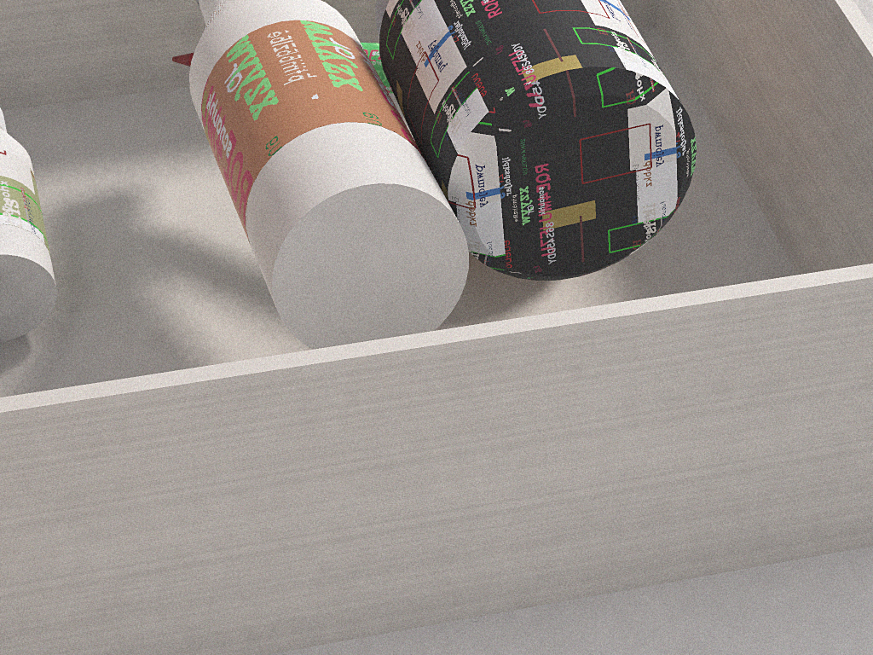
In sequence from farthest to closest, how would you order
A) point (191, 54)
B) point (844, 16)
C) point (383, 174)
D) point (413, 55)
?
point (191, 54)
point (844, 16)
point (413, 55)
point (383, 174)

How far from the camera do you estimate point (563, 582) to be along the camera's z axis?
822 millimetres

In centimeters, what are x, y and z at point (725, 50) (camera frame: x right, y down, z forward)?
(11.1, -10.6, 98.9)

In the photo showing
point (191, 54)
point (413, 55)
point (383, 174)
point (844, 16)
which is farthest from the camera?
point (191, 54)

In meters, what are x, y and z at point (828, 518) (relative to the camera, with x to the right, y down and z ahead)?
(0.127, 0.062, 0.837)

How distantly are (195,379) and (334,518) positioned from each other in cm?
7.6

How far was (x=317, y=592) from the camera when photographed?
79.5cm

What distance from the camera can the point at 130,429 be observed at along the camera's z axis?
0.729 meters

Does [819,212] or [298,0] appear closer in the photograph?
[298,0]

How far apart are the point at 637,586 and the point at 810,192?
175mm

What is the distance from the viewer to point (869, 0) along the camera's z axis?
1.091 m

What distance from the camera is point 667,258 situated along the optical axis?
37.56 inches

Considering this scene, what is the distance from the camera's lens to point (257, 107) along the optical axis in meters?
0.807

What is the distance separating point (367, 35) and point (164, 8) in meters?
0.085

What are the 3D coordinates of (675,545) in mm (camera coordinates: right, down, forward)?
(76, 70, 825)

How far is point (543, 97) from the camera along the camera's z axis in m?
0.764

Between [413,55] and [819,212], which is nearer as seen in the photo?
[413,55]

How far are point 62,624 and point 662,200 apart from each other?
0.224 m

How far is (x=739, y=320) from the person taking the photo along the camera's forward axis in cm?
76.5

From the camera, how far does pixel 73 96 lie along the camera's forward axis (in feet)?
3.320

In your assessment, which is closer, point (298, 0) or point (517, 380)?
point (517, 380)

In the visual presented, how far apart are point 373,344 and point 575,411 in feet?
0.234

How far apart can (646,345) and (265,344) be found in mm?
193
